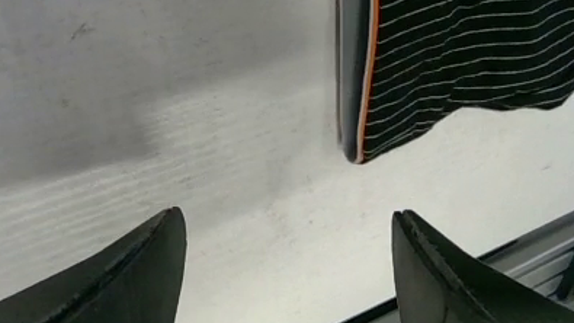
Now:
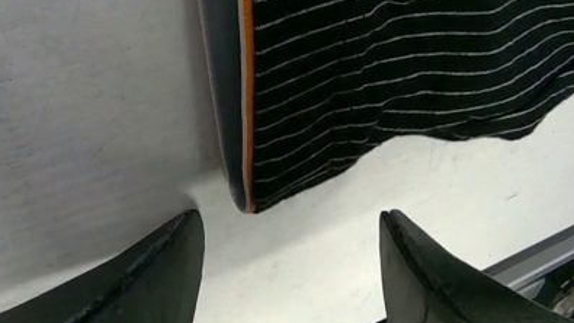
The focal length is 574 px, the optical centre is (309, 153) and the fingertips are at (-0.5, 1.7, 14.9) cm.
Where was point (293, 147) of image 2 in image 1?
[392, 112]
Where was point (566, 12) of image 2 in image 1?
out of view
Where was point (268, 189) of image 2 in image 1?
[373, 144]
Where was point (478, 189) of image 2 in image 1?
[519, 159]
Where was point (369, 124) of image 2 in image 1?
[444, 96]
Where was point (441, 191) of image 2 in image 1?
[489, 159]
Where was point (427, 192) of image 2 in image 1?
[479, 160]
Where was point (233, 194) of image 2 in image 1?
[347, 147]
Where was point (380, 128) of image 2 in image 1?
[451, 100]
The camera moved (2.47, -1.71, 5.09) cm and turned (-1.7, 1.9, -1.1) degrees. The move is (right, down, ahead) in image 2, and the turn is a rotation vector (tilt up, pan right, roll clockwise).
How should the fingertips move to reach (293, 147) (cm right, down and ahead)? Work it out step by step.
Same point in image 1: (392, 112)
Lens distortion: small
Without the rotation = (392, 112) rotated by (1.7, -1.9, 1.1) degrees = (374, 96)
Disparity in x = 374 - 293 = 81 px
Pixels from centre = 374 - 309 = 65 px
Depth = (focal length * move right - pixels from centre * move ahead) / disparity = (574 * 2.47 - 65 * 5.09) / 81 = (1417.78 - 330.85) / 81 = 1086.93 / 81 = 13.4 cm
Right of the camera = (x - centre x) * depth / focal length = (293 - 309) * 13.4 / 574 = -0.4 cm
Down from the camera = (y - centre y) * depth / focal length = (147 - 153) * 13.4 / 574 = -0.1 cm
From the fingertips = (right, down, depth) - fingertips = (-0.4, -0.1, 13.4) - (-0.5, 1.7, 14.9) = (0.1, -1.8, -1.5) cm
Between the fingers? no
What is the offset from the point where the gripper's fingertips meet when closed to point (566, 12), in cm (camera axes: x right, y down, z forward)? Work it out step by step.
Same point in image 1: out of view, so can't triangulate
Depth by eye: about 16.7 cm
Right of the camera = (x - centre x) * depth / focal length = (566 - 309) * 16.7 / 574 = 7.5 cm
Down from the camera = (y - centre y) * depth / focal length = (12 - 153) * 16.7 / 574 = -4.1 cm
From the fingertips = (right, down, depth) - fingertips = (7.5, -4.1, 16.7) - (-0.5, 1.7, 14.9) = (8.0, -5.8, 1.8) cm
Between the fingers? no
